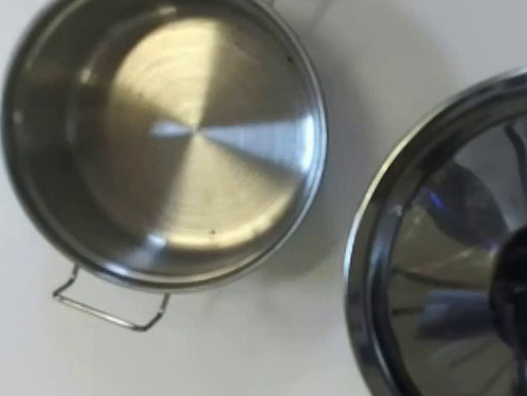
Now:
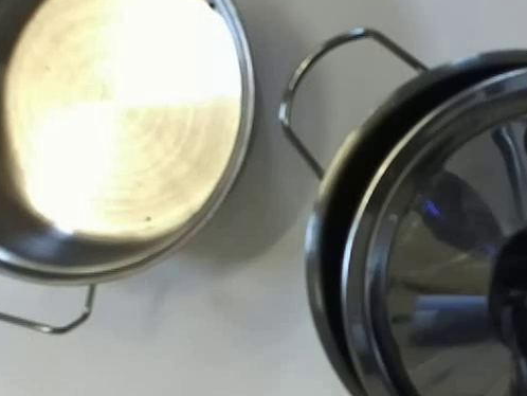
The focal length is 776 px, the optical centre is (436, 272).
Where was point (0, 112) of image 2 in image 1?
[98, 135]
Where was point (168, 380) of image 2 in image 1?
[218, 370]
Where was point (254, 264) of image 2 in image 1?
[302, 280]
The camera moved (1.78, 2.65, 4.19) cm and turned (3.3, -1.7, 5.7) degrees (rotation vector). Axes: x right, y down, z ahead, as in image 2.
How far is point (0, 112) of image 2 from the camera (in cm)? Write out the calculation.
Same point in image 1: (98, 135)
Lens distortion: small
Without the rotation = (98, 135) rotated by (-3.3, 1.7, -5.7) degrees = (118, 214)
Disparity in x = 118 - 0 = 118 px
Pixels from centre = 118 - 436 = -318 px
Depth = (focal length × move right - pixels from centre × move ahead) / disparity = (776 × 1.78 - (-318) × 4.19) / 118 = (1381.28 - (-1332.42)) / 118 = 2713.7 / 118 = 23.0 cm
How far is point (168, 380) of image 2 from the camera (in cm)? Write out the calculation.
Same point in image 1: (218, 370)
Lens distortion: small
Without the rotation = (218, 370) rotated by (-3.3, 1.7, -5.7) degrees = (254, 435)
Disparity in x = 254 - 168 = 86 px
Pixels from centre = 254 - 436 = -182 px
Depth = (focal length × move right - pixels from centre × move ahead) / disparity = (776 × 1.78 - (-182) × 4.19) / 86 = (1381.28 - (-762.58)) / 86 = 2143.86 / 86 = 24.9 cm
